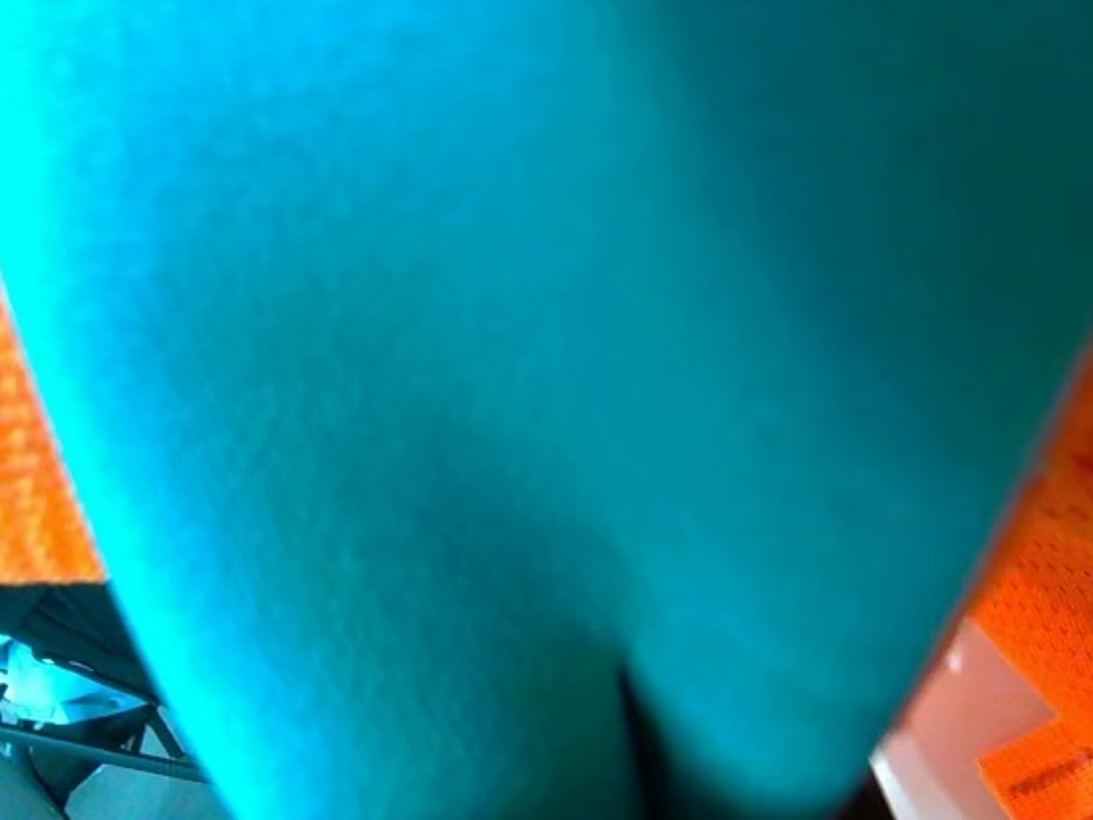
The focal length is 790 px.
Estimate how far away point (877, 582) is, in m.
0.064
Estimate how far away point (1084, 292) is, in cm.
6.2
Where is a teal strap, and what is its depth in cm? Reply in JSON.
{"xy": [487, 302], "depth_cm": 5.5}
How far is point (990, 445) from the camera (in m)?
0.064
